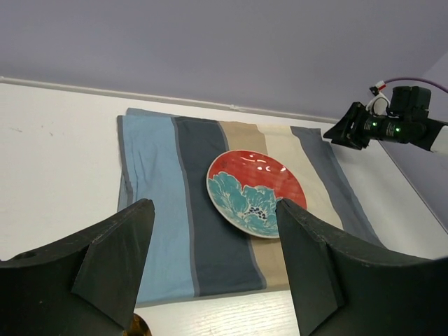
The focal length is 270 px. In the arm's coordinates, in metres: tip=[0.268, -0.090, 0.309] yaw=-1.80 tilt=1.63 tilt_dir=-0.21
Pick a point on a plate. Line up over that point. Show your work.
Plate: at (255, 192)
Spot straight below the gripper: (154, 330)
Gap right in the picture ≈ 0.162 m
Gap up in the picture ≈ 0.261 m
Picture right, in the arm's axes = (cos(yaw), sin(yaw)) = (cos(-1.80), sin(-1.80)) = (-0.227, -0.974)
Picture up, in the arm's axes = (-sin(yaw), cos(yaw)) = (0.974, -0.227)
Move = gap right × picture right + gap up × picture up = 0.162 × (-0.227, -0.974) + 0.261 × (0.974, -0.227) = (0.217, -0.217) m
New position = tip + move = (0.268, -0.090) + (0.217, -0.217) = (0.485, -0.307) m
Length of the move = √(0.217² + (-0.217)²) = 0.307 m
Already lined up (within 0.02 m)? 0.307 ≥ 0.02, so no
